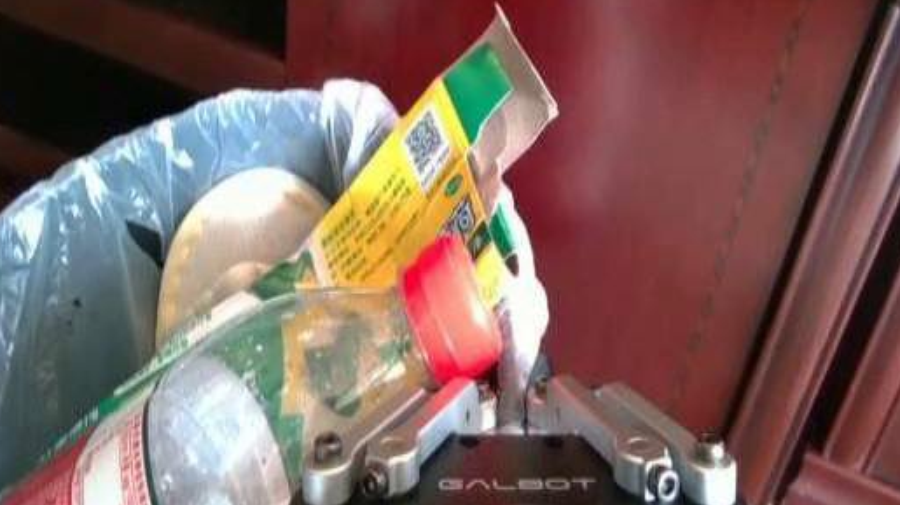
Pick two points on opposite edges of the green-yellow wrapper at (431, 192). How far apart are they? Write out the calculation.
True span ≈ 5.4 cm
Opposite edges: (379, 148), (487, 238)
Span in pixels = √((487 − 379)² + (238 − 148)²) = 141 px
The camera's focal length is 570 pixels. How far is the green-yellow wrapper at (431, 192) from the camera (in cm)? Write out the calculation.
Distance from the camera = focal length × true span ÷ span in pixels = 570 × 5.4 ÷ 141 = 21.8 cm
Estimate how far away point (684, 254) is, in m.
0.468
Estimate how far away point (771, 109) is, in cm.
41.6
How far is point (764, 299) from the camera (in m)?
0.458
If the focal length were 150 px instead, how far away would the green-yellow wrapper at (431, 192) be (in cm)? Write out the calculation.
Distance from the camera = focal length × true span ÷ span in pixels = 150 × 5.4 ÷ 141 = 5.7 cm
